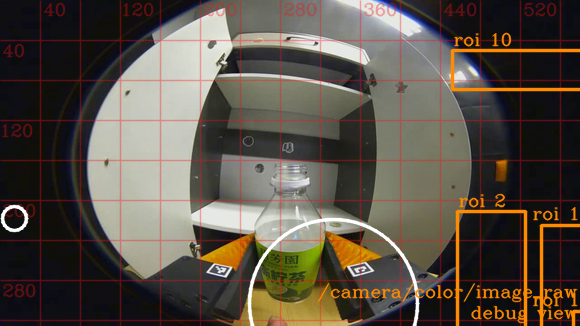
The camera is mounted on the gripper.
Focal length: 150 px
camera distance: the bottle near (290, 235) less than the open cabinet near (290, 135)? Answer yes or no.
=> Yes.
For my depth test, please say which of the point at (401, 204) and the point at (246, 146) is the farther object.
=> The point at (246, 146).
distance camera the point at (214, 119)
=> 16.2 inches.
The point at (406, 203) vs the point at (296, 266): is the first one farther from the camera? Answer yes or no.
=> Yes.
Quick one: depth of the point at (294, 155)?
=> 23.4 inches.
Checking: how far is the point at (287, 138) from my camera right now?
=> 23.4 inches.
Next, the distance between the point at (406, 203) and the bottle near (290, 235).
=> 11.0 inches.
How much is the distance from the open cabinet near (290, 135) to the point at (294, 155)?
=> 3.9 inches.
